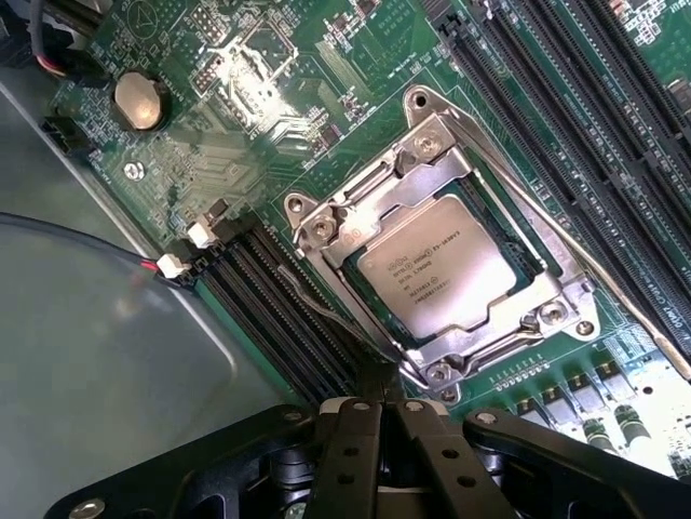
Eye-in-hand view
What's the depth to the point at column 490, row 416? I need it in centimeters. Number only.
10.6

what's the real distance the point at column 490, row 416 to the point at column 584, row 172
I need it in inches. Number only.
3.1

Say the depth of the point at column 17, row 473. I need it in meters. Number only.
0.106

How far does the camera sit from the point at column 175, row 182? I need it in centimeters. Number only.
16.9

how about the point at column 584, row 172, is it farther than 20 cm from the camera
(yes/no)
No

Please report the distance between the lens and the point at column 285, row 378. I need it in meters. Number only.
0.185

